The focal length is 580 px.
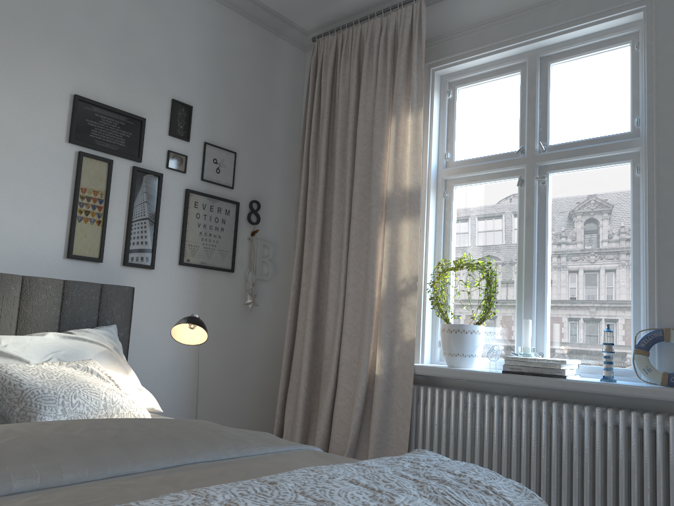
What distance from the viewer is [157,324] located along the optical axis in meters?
3.01

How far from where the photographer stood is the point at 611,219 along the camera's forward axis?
263 cm

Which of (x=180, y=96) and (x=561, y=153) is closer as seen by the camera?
(x=561, y=153)

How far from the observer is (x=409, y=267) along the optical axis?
9.52 ft

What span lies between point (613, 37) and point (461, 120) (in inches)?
32.4

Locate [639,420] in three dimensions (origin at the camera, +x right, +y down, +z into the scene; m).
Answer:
(1.16, 0.60, 2.25)

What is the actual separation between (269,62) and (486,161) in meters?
1.54

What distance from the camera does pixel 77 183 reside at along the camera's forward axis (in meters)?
2.70

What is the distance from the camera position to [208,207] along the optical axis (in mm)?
3268

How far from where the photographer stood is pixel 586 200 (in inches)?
107

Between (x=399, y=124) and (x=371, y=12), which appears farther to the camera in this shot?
(x=371, y=12)

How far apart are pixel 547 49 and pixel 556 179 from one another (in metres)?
0.65

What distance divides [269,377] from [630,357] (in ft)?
6.59

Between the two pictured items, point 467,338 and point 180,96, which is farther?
point 180,96

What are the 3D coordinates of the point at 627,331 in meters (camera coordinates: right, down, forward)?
(1.26, 0.29, 2.53)

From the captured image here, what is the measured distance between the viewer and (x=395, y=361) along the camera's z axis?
2890mm

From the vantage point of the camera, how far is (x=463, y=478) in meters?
1.24

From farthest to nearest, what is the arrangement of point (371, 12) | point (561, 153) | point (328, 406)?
point (371, 12)
point (328, 406)
point (561, 153)

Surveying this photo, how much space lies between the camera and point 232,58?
3.45 m

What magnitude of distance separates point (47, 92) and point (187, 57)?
84cm

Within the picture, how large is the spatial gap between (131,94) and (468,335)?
2053mm

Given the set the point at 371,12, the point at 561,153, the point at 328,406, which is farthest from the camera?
the point at 371,12

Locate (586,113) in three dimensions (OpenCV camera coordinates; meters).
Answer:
(1.18, -0.71, 2.76)
